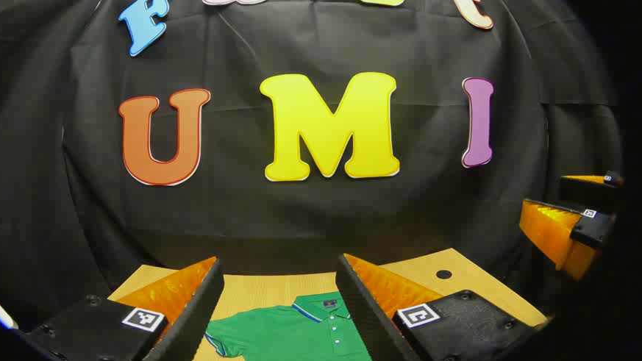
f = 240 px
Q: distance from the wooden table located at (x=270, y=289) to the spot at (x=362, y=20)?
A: 0.873 m.
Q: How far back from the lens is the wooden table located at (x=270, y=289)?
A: 0.571 m.
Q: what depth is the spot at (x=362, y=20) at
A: 0.499 m.
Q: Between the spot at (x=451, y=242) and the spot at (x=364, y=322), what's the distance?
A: 0.771 m.
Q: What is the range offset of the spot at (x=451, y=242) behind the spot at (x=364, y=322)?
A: 0.612 m.
